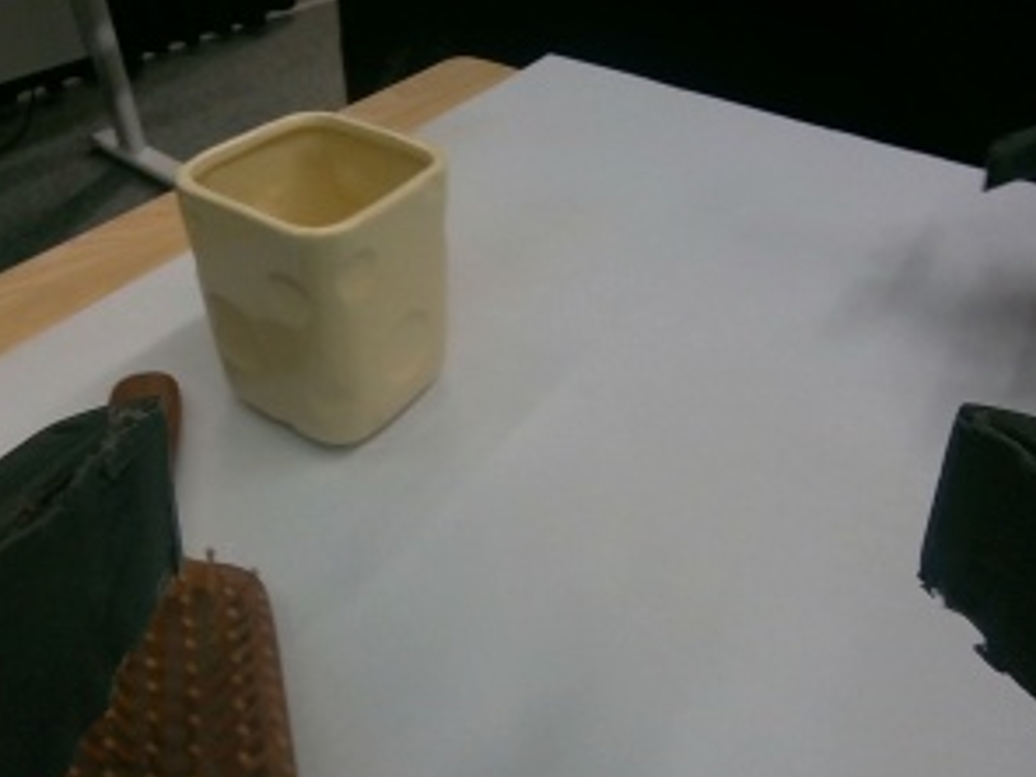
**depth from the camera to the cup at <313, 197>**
13.2 in

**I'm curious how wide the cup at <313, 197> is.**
3.8 in

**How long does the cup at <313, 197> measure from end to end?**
5.4 in

